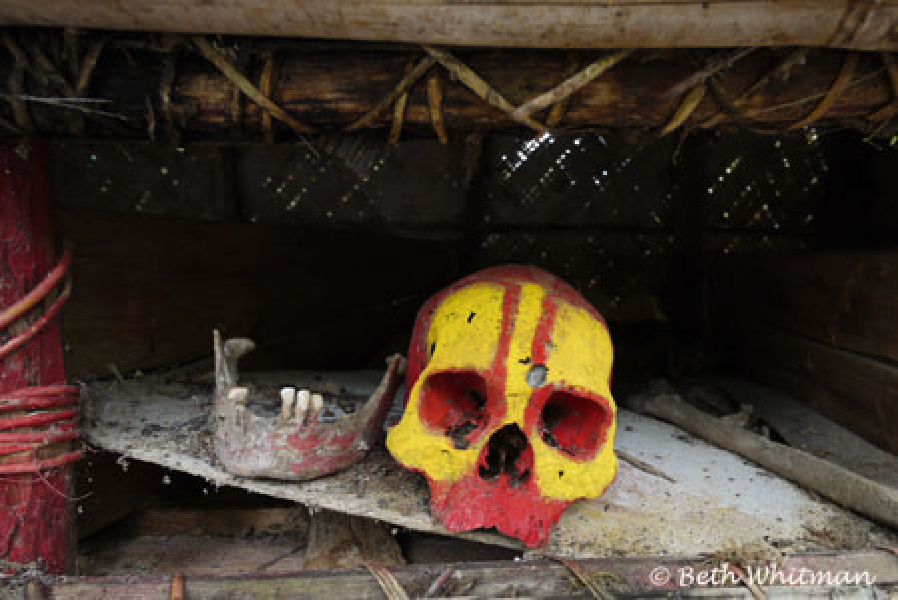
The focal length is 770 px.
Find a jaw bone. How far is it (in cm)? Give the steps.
Location: (292, 423)
Edges: (212, 417), (382, 429)
Size in pixels = sqrt((382 - 212)**2 + (429 - 417)**2) = 170 px
True size ~ 10.0 cm
Distance = focal length * true size / size in pixels = 770 * 10.0 / 170 = 45.3 cm
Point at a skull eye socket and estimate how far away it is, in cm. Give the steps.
Location: (453, 405)
Edges: (448, 371), (461, 449)
Size in pixels = sqrt((461 - 448)**2 + (449 - 371)**2) = 79 px
True size ~ 4.8 cm
Distance = focal length * true size / size in pixels = 770 * 4.8 / 79 = 46.8 cm
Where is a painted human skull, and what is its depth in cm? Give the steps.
Location: (507, 403)
Edges: (505, 533), (511, 266)
Size in pixels = sqrt((511 - 505)**2 + (533 - 266)**2) = 267 px
True size ~ 15.2 cm
Distance = focal length * true size / size in pixels = 770 * 15.2 / 267 = 43.8 cm
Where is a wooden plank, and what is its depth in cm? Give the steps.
Location: (581, 533)
Edges: (84, 425), (863, 527)
Size in pixels = sqrt((863 - 84)**2 + (527 - 425)**2) = 786 px
True size ~ 50.2 cm
Distance = focal length * true size / size in pixels = 770 * 50.2 / 786 = 49.2 cm
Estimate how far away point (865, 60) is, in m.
0.418
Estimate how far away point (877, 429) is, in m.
0.589
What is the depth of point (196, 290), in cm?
67.1
